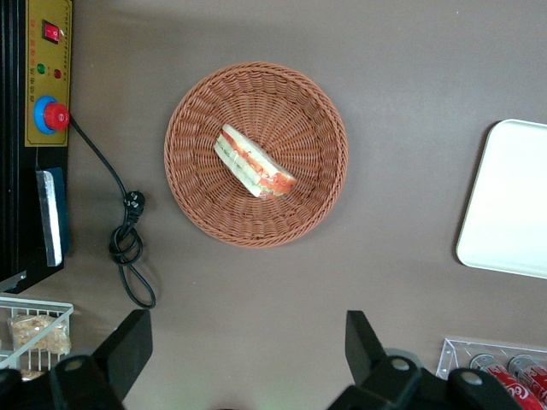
What's the z-distance of the tray at [511, 205] from the camera? (Unit: cm) Answer: 58.9
What depth would a depth sensor at the camera report for the point at [451, 147]? (Unit: cm) Answer: 57.4
Camera distance of the point at [104, 180]? (Unit: cm) Answer: 59.7
